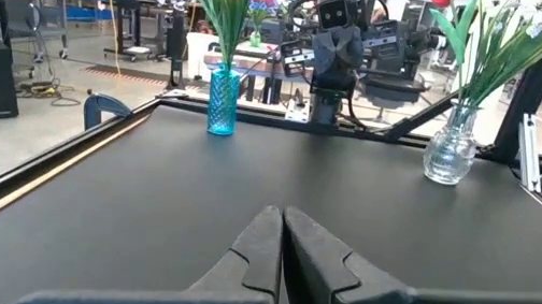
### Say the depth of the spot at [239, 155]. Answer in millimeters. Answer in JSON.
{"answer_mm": 580}

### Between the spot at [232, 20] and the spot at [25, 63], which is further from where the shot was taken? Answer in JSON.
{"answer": "spot at [25, 63]"}

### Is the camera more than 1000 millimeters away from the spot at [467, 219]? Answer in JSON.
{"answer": false}

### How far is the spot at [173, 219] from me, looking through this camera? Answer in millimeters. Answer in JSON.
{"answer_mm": 386}

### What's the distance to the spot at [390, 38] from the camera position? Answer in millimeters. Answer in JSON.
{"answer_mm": 534}

